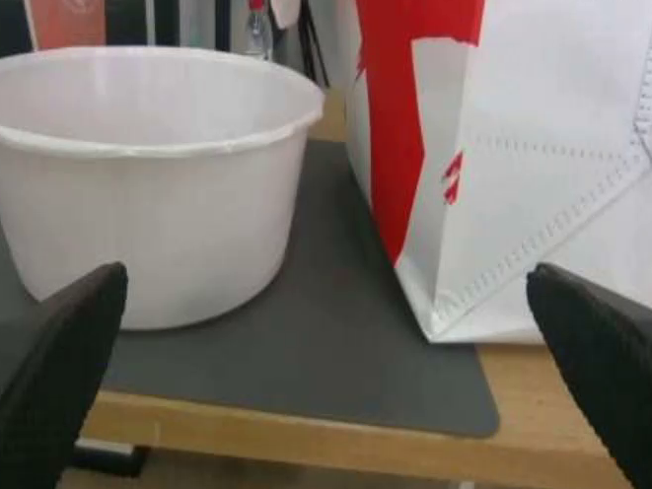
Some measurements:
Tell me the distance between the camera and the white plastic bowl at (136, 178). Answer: 22 cm.
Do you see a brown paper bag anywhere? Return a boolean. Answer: False
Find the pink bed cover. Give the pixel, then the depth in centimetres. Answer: No pink bed cover in this image.
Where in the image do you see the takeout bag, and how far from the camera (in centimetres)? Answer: (562, 108), 25 cm
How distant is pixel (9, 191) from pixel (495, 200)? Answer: 25 cm.
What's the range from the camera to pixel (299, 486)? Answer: 136 cm.
